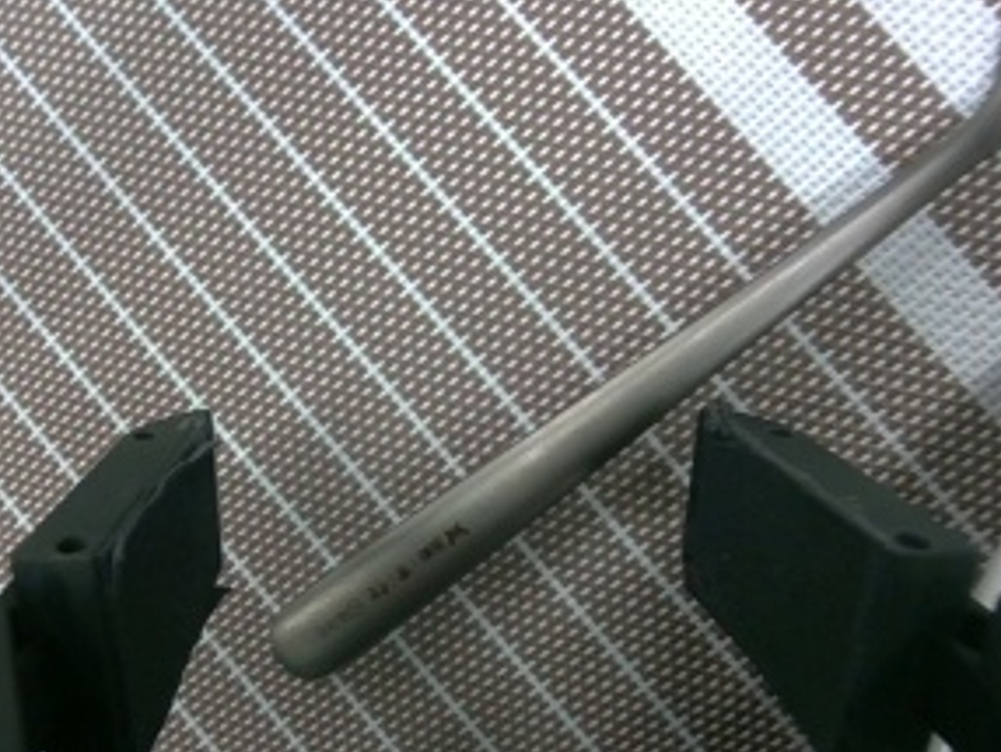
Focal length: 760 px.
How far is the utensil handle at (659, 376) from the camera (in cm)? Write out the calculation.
Actual span ≈ 13.0 cm
Endpoints: (280, 661), (988, 130)
Span in pixels = √((988 - 280)² + (661 - 130)²) = 885 px
Depth = focal length × actual span / span in pixels = 760 × 13.0 / 885 = 11.2 cm
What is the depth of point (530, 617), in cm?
12.1
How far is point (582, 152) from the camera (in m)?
0.115
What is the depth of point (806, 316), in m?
0.112
